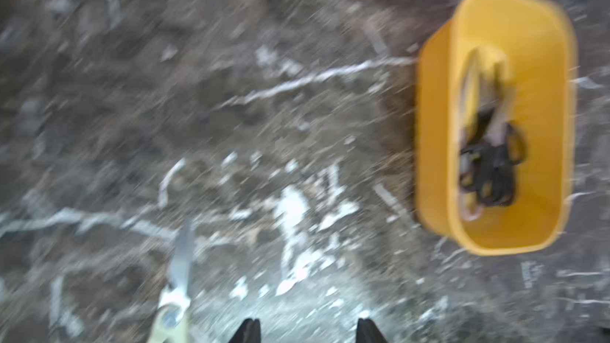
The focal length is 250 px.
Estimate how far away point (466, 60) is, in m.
0.309
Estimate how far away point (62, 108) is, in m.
0.201
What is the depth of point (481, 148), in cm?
29.0
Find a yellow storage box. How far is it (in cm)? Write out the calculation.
Pixel: (516, 28)
Opposite edges: (416, 118), (573, 123)
Size in pixels = sqrt((573 - 416)^2 + (123 - 118)^2) = 157 px
Actual size: about 17.2 cm
Depth = focal length * actual size / size in pixels = 250 * 17.2 / 157 = 27.4 cm
